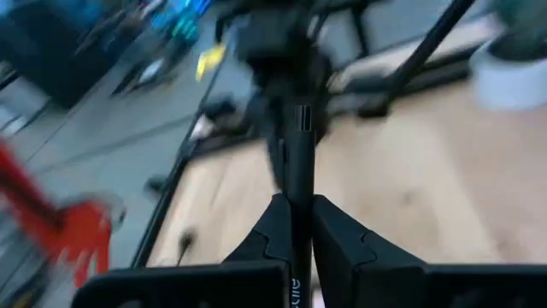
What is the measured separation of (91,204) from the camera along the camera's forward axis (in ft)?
0.744

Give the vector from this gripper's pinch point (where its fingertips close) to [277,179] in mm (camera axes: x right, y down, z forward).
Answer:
(-9, 0, 125)

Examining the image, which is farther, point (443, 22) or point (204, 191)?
point (204, 191)

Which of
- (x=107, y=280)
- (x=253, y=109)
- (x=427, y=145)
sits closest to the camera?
(x=107, y=280)

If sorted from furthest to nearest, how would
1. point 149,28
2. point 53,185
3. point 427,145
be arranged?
point 149,28, point 53,185, point 427,145

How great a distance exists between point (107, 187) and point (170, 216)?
2.493 metres

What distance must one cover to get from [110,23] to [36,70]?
5.133ft

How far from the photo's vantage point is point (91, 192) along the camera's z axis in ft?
8.922

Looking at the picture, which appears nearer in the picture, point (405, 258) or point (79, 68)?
point (405, 258)

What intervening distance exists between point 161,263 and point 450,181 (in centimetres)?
49.6

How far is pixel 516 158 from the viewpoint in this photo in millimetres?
359

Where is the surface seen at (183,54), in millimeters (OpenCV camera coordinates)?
(-1542, -1715, 4602)

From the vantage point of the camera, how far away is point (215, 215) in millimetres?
535

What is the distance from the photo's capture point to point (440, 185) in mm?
380

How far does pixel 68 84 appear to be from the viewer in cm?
462.8

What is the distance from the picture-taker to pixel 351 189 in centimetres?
44.0

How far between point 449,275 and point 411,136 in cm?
47.4

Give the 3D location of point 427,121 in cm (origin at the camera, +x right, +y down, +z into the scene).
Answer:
(25.7, -5.9, 46.4)

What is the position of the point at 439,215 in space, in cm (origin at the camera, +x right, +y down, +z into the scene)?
(21.1, 7.5, 35.4)

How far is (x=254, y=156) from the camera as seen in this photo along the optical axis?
608 millimetres

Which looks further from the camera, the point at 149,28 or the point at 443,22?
the point at 149,28

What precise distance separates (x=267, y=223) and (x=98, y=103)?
5.829 meters

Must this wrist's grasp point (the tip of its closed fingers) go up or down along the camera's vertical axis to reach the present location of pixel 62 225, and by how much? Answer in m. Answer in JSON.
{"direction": "down", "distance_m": 0.035}

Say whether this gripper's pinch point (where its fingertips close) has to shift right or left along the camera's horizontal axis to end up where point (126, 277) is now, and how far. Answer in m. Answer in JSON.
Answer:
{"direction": "left", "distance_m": 0.029}

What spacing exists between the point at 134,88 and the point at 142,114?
1147mm

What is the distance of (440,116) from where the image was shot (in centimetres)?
45.9

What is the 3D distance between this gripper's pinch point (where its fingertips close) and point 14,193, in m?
0.207
